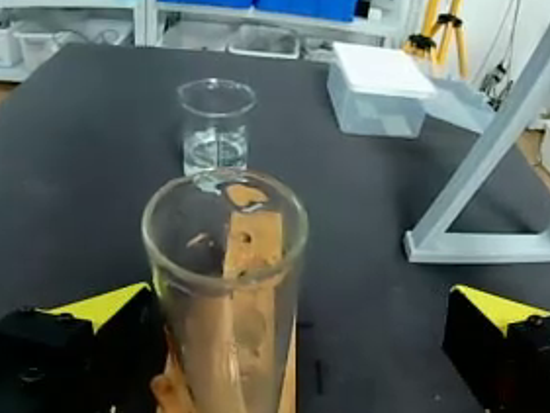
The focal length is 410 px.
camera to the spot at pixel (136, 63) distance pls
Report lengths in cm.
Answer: ~55.4 centimetres.
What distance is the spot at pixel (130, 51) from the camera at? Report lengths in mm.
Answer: ~584 millimetres.
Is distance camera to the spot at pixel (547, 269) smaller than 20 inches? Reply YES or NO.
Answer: YES.
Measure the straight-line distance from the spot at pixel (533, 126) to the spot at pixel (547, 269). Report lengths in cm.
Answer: ~245.8 centimetres.
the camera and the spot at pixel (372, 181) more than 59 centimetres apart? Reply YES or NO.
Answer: NO.
